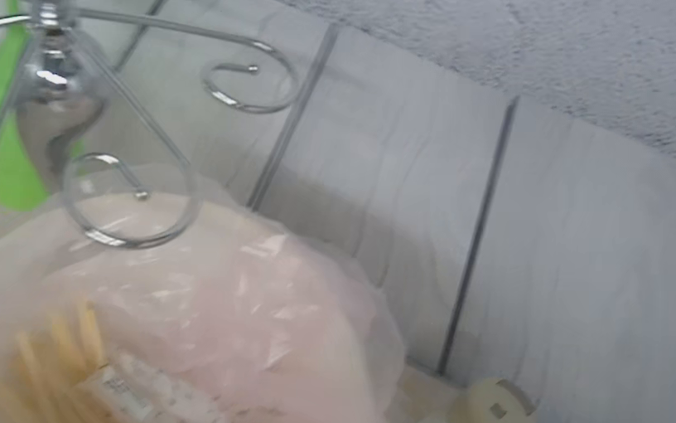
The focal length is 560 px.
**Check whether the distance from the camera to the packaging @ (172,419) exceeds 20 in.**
nope

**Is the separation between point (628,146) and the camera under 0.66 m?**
yep

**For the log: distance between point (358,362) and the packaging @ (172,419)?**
98 mm

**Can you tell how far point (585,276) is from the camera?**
455 mm

